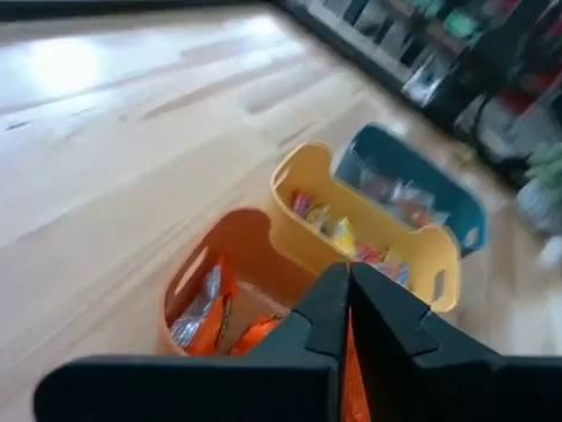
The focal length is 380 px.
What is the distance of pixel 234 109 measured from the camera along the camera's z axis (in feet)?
1.357

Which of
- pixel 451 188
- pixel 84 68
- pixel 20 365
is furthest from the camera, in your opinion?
pixel 451 188

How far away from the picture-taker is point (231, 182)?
1.095ft

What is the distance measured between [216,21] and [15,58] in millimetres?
286

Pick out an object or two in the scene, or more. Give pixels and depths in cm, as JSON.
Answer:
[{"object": "teal tray", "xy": [456, 204], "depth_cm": 39.4}, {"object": "yellow tray", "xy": [403, 249], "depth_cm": 33.0}, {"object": "orange tray", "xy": [192, 281], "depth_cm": 21.2}]

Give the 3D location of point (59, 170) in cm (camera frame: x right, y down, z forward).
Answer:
(-14.9, -2.7, 27.0)

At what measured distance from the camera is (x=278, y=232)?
0.253 metres

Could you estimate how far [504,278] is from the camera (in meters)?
0.419

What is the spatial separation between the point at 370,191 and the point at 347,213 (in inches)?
2.47

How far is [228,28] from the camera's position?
544 millimetres

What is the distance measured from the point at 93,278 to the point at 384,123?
1.522 feet

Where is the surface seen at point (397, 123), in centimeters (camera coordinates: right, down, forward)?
(18.6, -13.9, 59.0)

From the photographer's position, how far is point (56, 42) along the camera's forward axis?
0.357 metres

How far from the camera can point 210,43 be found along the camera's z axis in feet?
1.595

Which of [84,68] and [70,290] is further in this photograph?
[84,68]

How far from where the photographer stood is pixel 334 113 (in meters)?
0.515

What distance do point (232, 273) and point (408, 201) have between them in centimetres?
21.7

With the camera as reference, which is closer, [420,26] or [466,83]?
[466,83]
